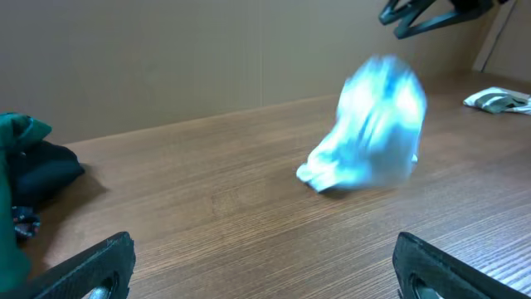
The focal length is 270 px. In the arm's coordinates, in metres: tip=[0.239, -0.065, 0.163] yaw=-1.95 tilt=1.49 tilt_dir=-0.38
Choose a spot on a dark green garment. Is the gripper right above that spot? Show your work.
Dark green garment: pixel (22, 131)
Going straight down, the gripper lands: below the picture
Gap right in the picture ≈ -0.319 m
Gap up in the picture ≈ 0.246 m
Picture right, in the arm's axes = (cos(yaw), sin(yaw)) = (cos(-1.95), sin(-1.95)) = (-0.370, -0.929)
Picture up, in the arm's axes = (-sin(yaw), cos(yaw)) = (0.929, -0.370)
Move = gap right × picture right + gap up × picture up = -0.319 × (-0.370, -0.929) + 0.246 × (0.929, -0.370) = (0.347, 0.205) m
Goal = tip + move = (0.239, -0.065) + (0.347, 0.205) = (0.586, 0.140) m
Distance to move = √(0.347² + 0.205²) = 0.403 m
Lined up (within 0.02 m)? 0.403 ≥ 0.02, so no
